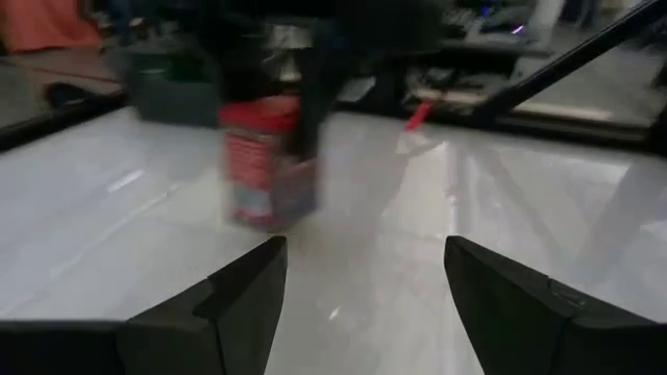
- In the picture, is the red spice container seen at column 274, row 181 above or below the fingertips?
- above
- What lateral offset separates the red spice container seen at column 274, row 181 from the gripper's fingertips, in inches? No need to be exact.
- left by 2 in
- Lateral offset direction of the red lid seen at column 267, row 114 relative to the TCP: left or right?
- left
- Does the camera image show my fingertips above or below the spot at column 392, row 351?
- above
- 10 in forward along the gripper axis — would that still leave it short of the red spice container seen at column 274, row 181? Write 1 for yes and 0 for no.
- 0
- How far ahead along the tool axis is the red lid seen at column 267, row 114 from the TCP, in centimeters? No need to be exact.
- approx. 10 cm
